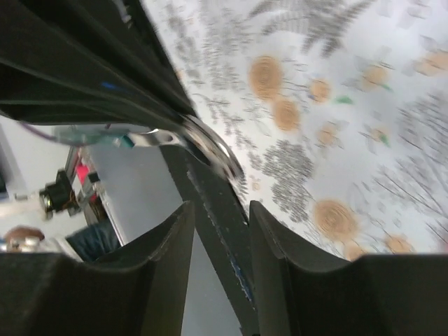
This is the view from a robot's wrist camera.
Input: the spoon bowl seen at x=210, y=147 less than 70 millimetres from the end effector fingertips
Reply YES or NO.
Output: YES
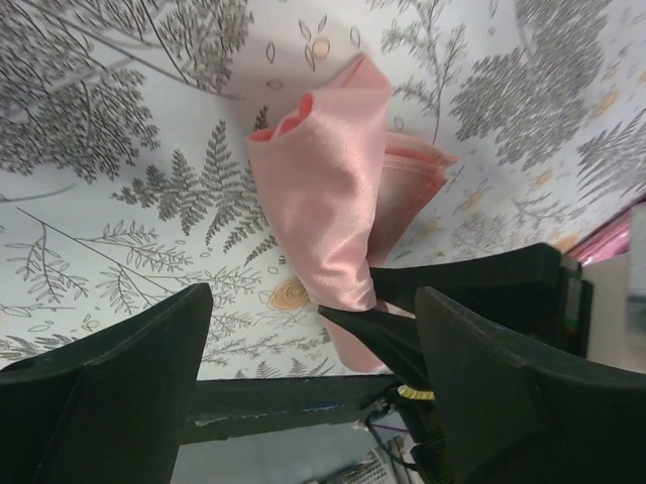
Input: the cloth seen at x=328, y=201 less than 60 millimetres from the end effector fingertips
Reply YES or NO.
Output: YES
